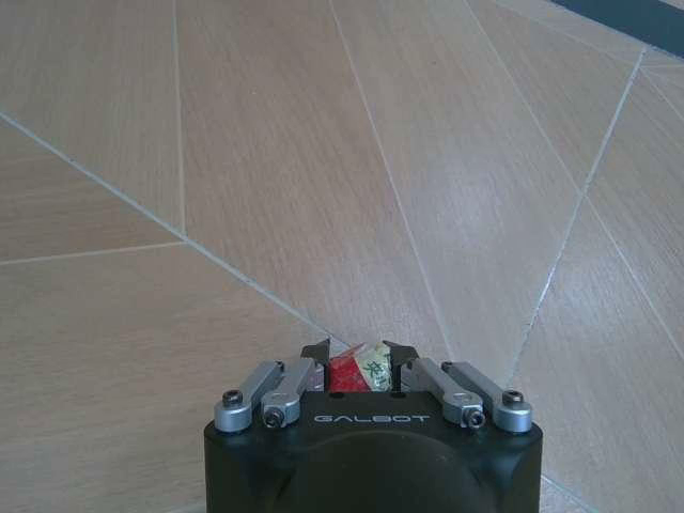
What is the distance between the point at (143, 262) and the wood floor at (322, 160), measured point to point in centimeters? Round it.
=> 13
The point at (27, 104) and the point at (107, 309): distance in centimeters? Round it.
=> 17
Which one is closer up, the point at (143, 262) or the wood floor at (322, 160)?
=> point at (143, 262)
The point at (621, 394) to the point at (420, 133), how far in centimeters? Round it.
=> 21
